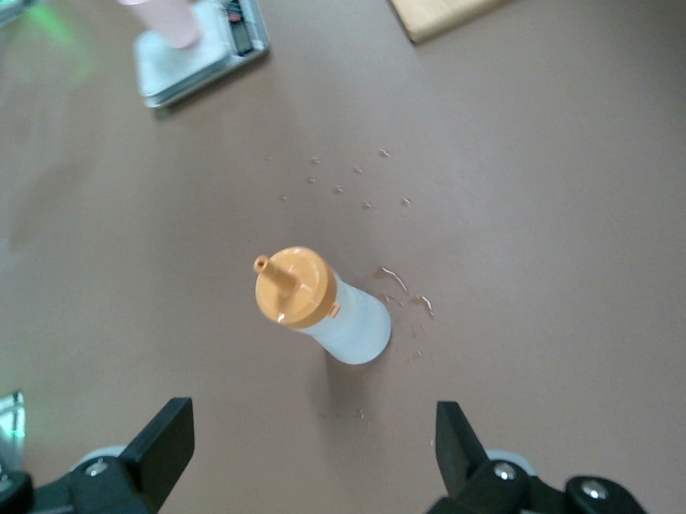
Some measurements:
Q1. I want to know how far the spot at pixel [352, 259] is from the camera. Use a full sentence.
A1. Measured from the camera, the spot at pixel [352, 259] is 446 millimetres away.

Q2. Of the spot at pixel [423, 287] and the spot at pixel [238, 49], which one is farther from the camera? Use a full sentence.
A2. Checking the spot at pixel [238, 49] against the spot at pixel [423, 287], the farther from the camera turns out to be the spot at pixel [238, 49].

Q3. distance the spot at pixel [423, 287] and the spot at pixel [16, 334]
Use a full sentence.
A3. The 3D distance between the spot at pixel [423, 287] and the spot at pixel [16, 334] comes to 559 millimetres.

